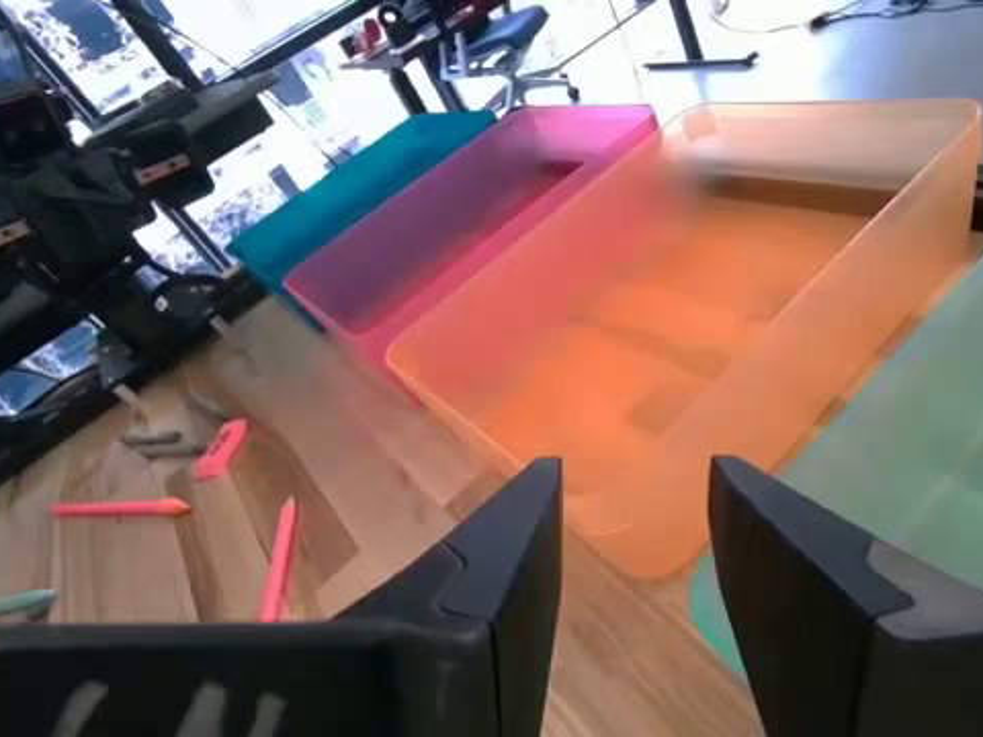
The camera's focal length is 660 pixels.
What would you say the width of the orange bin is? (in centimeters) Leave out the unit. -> 24.3
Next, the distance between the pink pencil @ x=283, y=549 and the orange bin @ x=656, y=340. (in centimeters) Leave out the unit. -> 23.8
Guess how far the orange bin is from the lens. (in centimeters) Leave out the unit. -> 37.0
